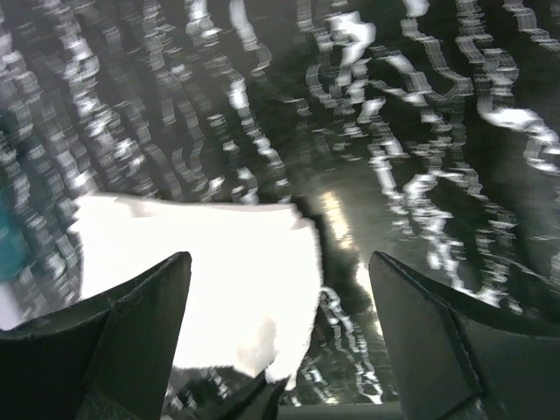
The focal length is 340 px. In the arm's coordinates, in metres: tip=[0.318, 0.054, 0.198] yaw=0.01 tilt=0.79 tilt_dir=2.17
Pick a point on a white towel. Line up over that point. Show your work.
White towel: at (257, 276)
Where the gripper would land: (382, 192)
Offset right in the image ≈ -0.123 m
Offset up in the image ≈ -0.098 m
Image right, in the arm's axes = (cos(yaw), sin(yaw)) = (cos(0.01), sin(0.01)) = (1.000, 0.010)
Image up, in the arm's axes = (-sin(yaw), cos(yaw)) = (-0.010, 1.000)
Move = offset right · image right + offset up · image up = -0.123 · (1.000, 0.010) + (-0.098) · (-0.010, 1.000) = (-0.122, -0.099) m
New position = tip + move = (0.318, 0.054) + (-0.122, -0.099) = (0.196, -0.045) m
Distance to move = √((-0.122)² + (-0.099)²) = 0.157 m
Lined up before the move (within 0.02 m)? 0.157 ≥ 0.02, so no
